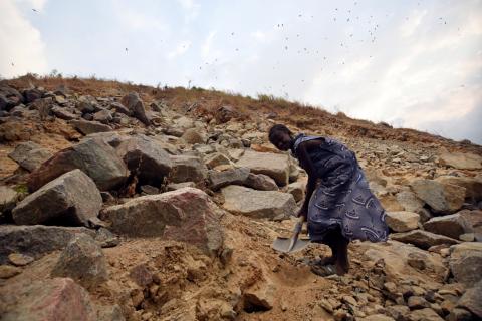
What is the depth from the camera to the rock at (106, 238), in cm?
246.9
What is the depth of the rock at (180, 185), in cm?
363.9
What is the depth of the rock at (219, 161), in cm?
516.0
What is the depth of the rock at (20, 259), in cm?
199.2
